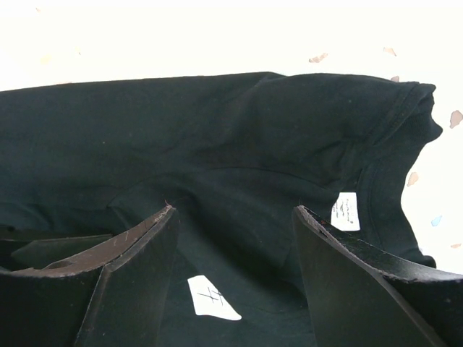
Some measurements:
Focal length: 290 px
Operator: If the white tag at <211, 298> should be pushed away from the neck label at <347, 211>, do the fingers go on its left or right side in the camera image?
Robot: Right.
Operator: Which direction, left or right in the image, do you nudge the white tag at <211, 298> to move it nearer the neck label at <347, 211>?
Robot: Right.
